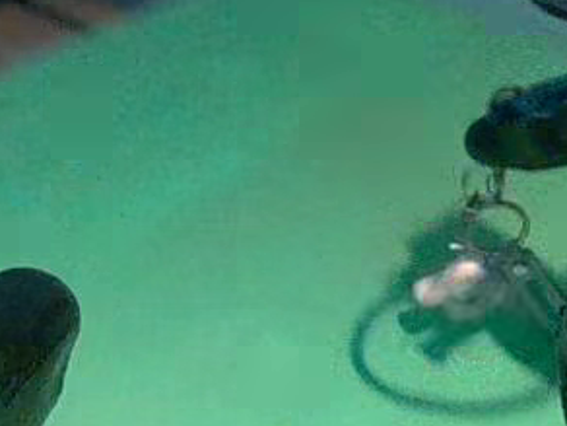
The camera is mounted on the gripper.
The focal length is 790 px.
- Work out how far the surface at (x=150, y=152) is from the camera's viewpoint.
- 47.1 cm from the camera.
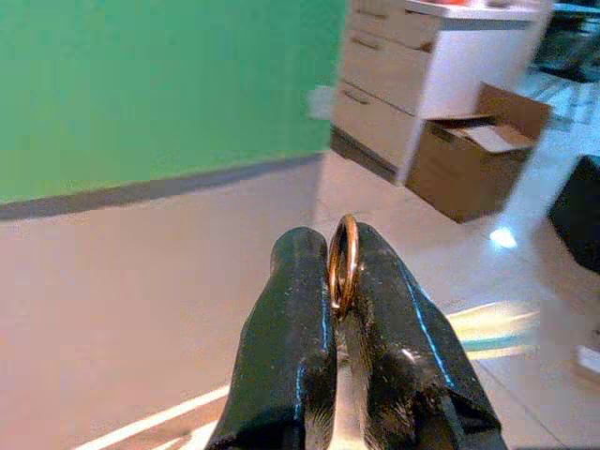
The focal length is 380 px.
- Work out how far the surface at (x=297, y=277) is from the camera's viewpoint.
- 7.0 cm from the camera.
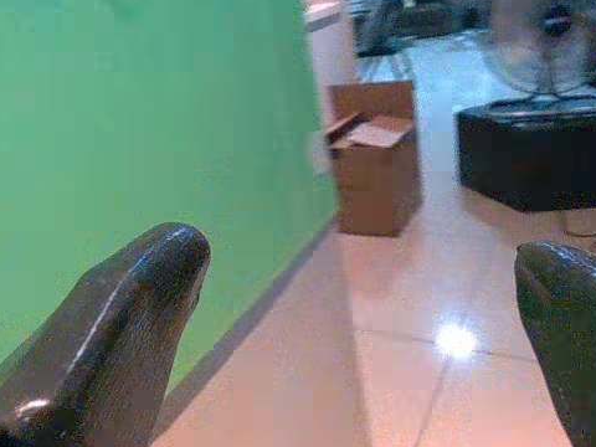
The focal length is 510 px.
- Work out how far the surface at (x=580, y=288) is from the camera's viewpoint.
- 7.9 cm from the camera.
